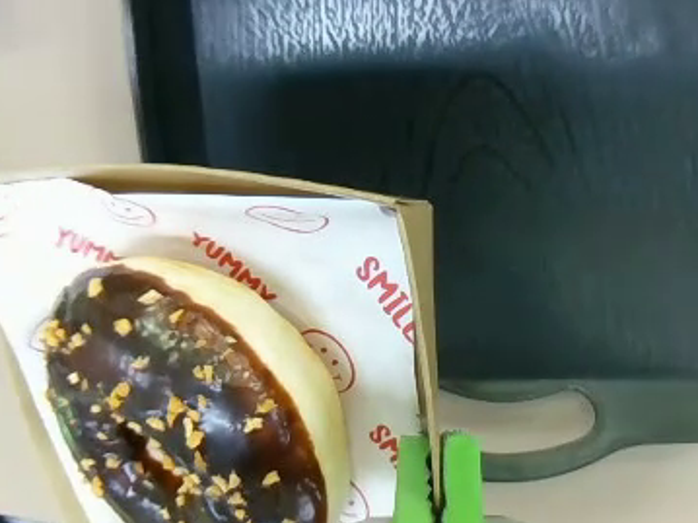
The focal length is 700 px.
Input: Work out how far the spot at pixel x=78, y=55 is from the camera's viewpoint. Tell me briefly.
Output: About 297 mm.
Input: If I drew a straight line from the spot at pixel x=218, y=197 to the spot at pixel x=496, y=230, how long would it be? Tell me briefly.
Output: roughly 167 mm
Input: Between the spot at pixel x=2, y=430 and the spot at pixel x=210, y=382, what's the distance? Tell me briefly.
Output: About 329 mm, straight-line.
Input: ok so the spot at pixel x=496, y=230 and the spot at pixel x=2, y=430, which one is further away from the camera in this shot
Tell me briefly.
Output: It would be the spot at pixel x=2, y=430.
Input: Say whether the spot at pixel x=218, y=197 sits closer to the lens than the spot at pixel x=660, y=278 does. Reply YES or NO.
Output: YES.
Input: Which one is farther, camera-wise: the spot at pixel x=210, y=382 or the spot at pixel x=523, y=335? Tell me briefly.
Output: That would be the spot at pixel x=523, y=335.
